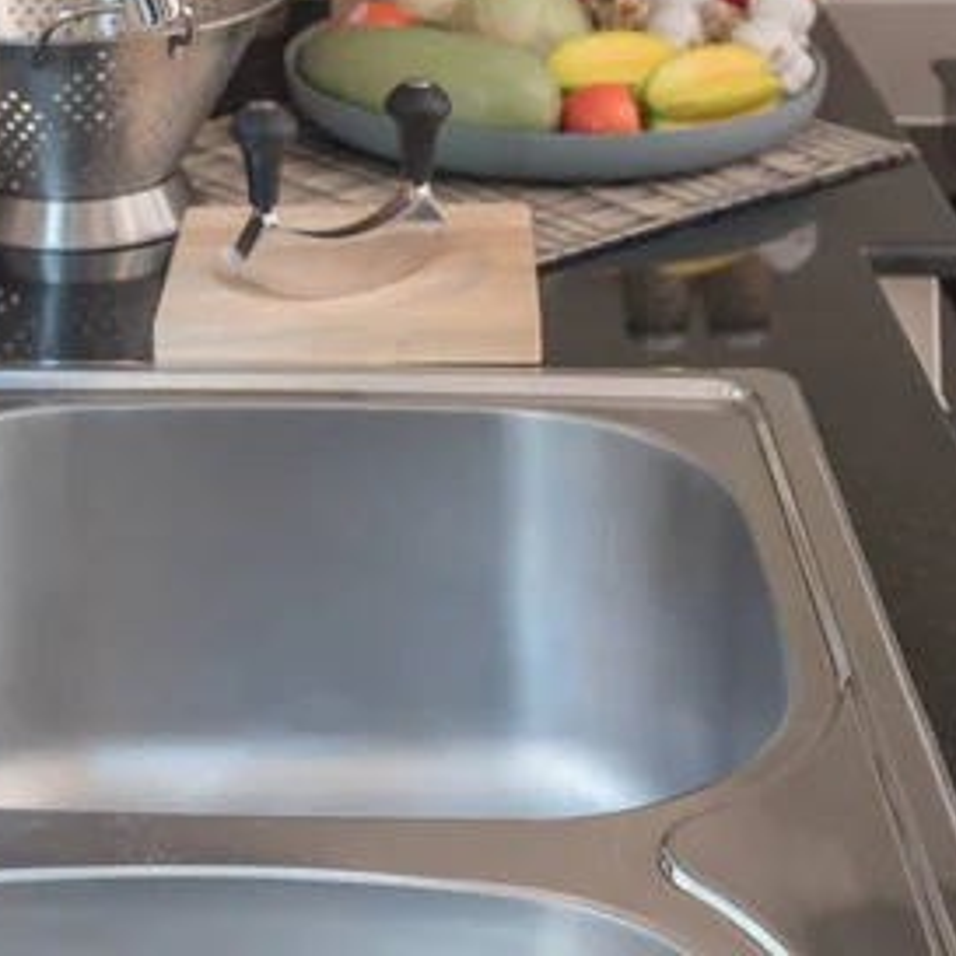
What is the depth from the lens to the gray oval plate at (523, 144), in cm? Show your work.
Edges: (286, 79), (815, 117)
Physical size across the view ≈ 35.4 cm
Size in the image = √((815 - 286)² + (117 - 79)²) = 530 px
Focal length ≈ 2970 px
Depth = focal length × physical size / size in the image = 2970 × 35.4 / 530 = 198.4 cm
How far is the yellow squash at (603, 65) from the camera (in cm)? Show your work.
Edges: (547, 56), (673, 56)
Physical size across the view ≈ 8.6 cm
Size in the image = 673 - 547 = 126 px
Depth = focal length × physical size / size in the image = 2970 × 8.6 / 126 = 202.7 cm
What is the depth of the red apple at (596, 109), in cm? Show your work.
Edges: (561, 112), (641, 112)
Physical size across the view ≈ 5.4 cm
Size in the image = 641 - 561 = 80 px
Depth = focal length × physical size / size in the image = 2970 × 5.4 / 80 = 200.5 cm
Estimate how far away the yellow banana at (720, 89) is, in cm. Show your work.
Edges: (641, 100), (773, 70)
Physical size across the view ≈ 9.3 cm
Size in the image = √((773 - 641)² + (100 - 70)²) = 135 px
Depth = focal length × physical size / size in the image = 2970 × 9.3 / 135 = 204.6 cm
